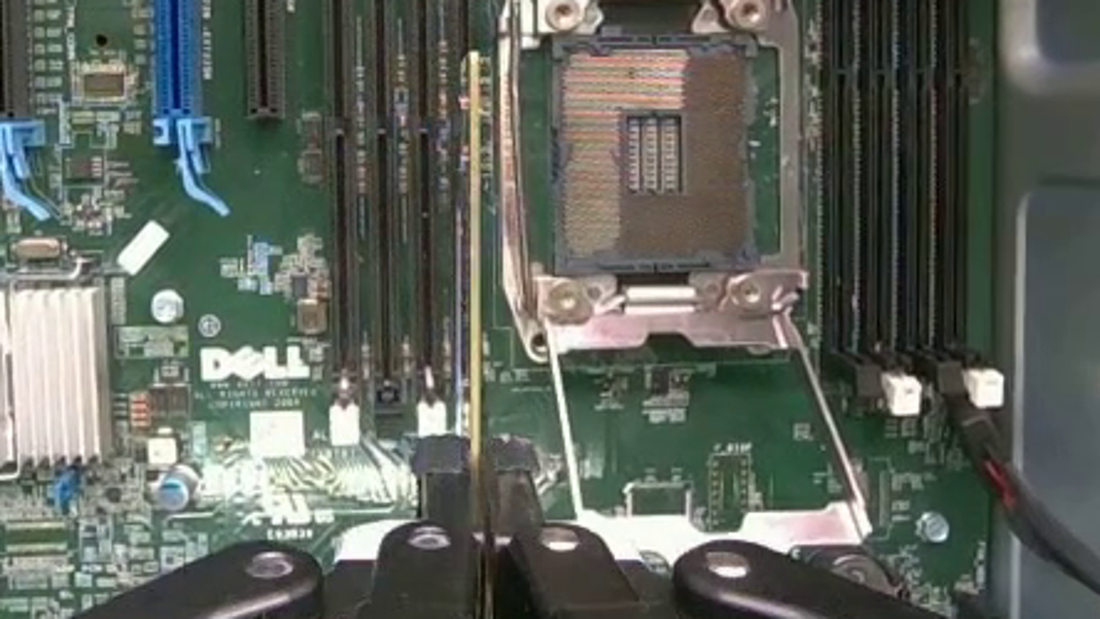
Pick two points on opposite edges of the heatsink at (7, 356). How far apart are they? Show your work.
Actual size ≈ 4.2 cm
Edge pixels: (4, 291), (12, 464)
Size in the image = sqrt((12 - 4)^2 + (464 - 291)^2) = 173 px
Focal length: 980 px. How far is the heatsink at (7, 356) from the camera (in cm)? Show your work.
Distance = focal length * actual size / size in the image = 980 * 4.2 / 173 = 23.8 cm
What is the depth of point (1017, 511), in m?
0.22
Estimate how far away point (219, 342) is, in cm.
24.1
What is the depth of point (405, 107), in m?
0.24
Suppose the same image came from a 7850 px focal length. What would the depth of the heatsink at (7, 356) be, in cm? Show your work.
Distance = focal length * actual size / size in the image = 7850 * 4.2 / 173 = 190.6 cm
